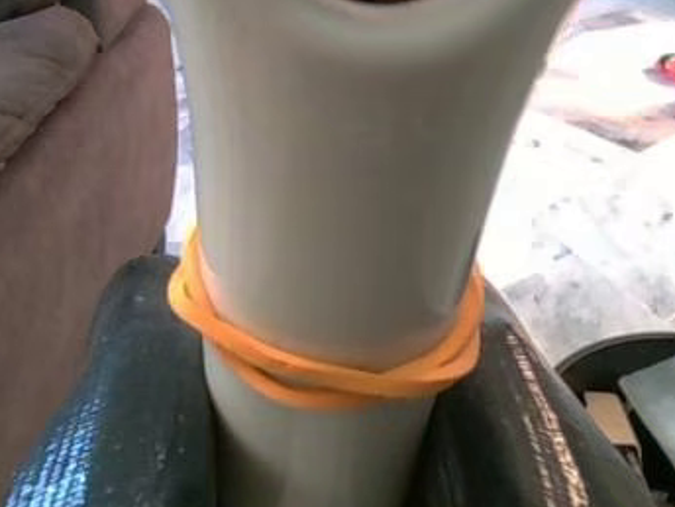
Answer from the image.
Q1. how far apart pixel (281, 498) and pixel (524, 85)
I need it in metres. Digits only.
A1. 0.040

Q2. how far apart pixel (185, 421) and pixel (32, 285)
I need it in metres. Digits only.
A2. 0.808

Q3. how far apart pixel (611, 464) and pixel (51, 91)
I need it in metres. Digits only.
A3. 0.869

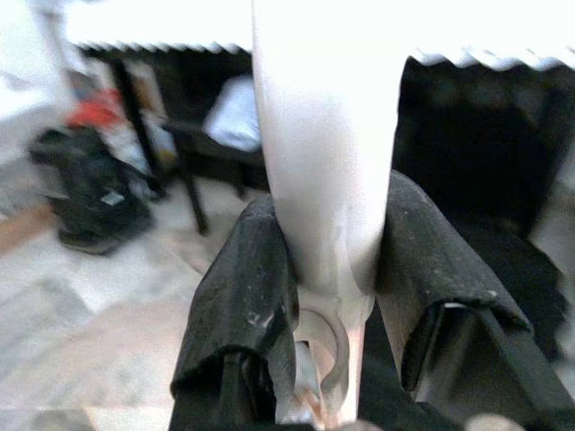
Q4. how far apart the white cloth at (135, 22) and pixel (173, 127)
I need it in metres. Digits only.
A4. 0.297

Q5. how far apart pixel (73, 32) and the pale cream handle at (328, 152)
I need it in metres. Digits only.
A5. 1.386

Q6. how far apart pixel (455, 14) and pixel (113, 46)
I need it in metres. Digits only.
A6. 0.939

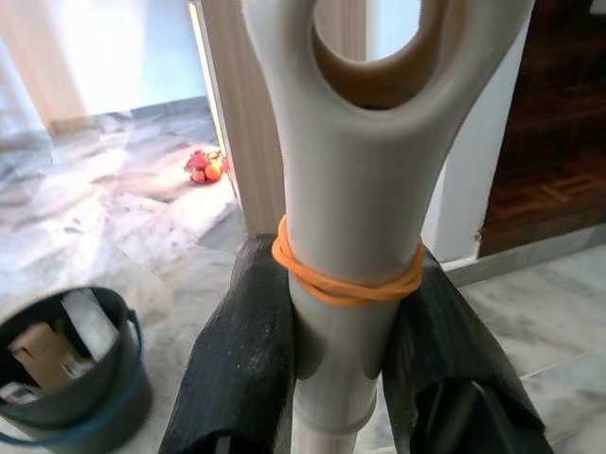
Q7. how far apart pixel (488, 282) and pixel (201, 235)
I need it in metres. Digits only.
A7. 0.978

Q8. how far apart pixel (405, 288) and pixel (355, 47)
I need it in metres. Digits only.
A8. 1.151

Q9. how far apart pixel (262, 144) and pixel (531, 381)
I need it in metres. Digits only.
A9. 0.928

